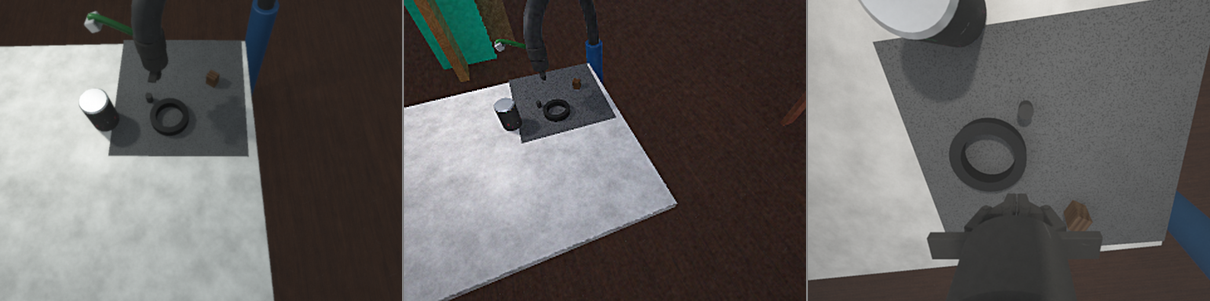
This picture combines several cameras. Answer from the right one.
By how much should the gripper move forward to bring its tips level with the block at pixel (1077, 217)? Answer: around 9.8 cm
By how much should the gripper move forward to bring its tips level with the can at pixel (928, 13)? Answer: around 2.1 cm
I'm trying to aim at the can at pixel (928, 13) — tell me the sideways and up/down shift. Answer: left: 6.0 cm / up: 13.5 cm
how much do i slide the jaws over and up or down so they're lined up on the block at pixel (1077, 217) Answer: right: 8.7 cm / down: 10.7 cm
